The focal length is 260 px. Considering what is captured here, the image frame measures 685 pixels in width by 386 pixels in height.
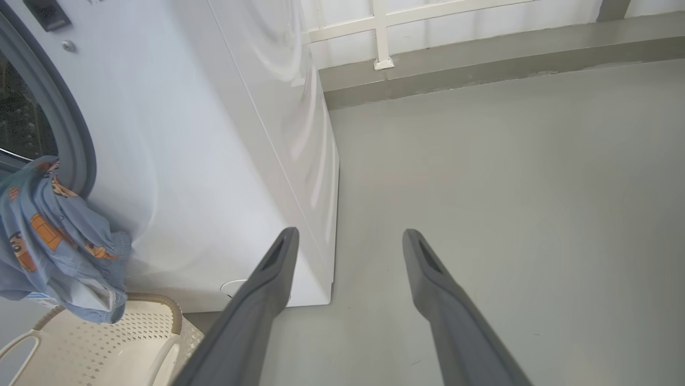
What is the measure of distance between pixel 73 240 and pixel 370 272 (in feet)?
1.322

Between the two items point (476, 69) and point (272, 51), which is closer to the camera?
point (272, 51)

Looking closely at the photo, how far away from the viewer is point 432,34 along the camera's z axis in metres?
0.968

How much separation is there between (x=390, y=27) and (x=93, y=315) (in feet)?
3.549

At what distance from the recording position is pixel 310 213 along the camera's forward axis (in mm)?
368

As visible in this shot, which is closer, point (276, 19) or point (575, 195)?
point (276, 19)

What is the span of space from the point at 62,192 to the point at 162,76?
209mm

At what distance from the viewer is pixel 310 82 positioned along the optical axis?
0.462 m

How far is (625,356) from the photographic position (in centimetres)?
29.6

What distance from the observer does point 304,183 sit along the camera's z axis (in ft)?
1.197

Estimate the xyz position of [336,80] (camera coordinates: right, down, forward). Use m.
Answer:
(-0.018, -0.393, 0.929)

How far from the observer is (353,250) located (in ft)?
1.649

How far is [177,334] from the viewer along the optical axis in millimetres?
320

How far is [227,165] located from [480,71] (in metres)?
0.889

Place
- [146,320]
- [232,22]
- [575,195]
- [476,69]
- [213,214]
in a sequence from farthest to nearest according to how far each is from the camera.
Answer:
[476,69]
[575,195]
[146,320]
[213,214]
[232,22]

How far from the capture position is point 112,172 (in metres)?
0.258

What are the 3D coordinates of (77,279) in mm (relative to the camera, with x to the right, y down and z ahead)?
(-317, 105, 300)

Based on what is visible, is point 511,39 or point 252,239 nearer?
point 252,239

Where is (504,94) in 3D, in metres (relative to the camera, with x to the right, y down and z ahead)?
(0.489, -0.293, 0.775)

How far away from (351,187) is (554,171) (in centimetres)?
42.7

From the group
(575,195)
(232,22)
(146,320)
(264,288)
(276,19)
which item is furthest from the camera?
(575,195)

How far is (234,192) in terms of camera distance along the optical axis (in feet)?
0.808

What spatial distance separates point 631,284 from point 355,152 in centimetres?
58.2
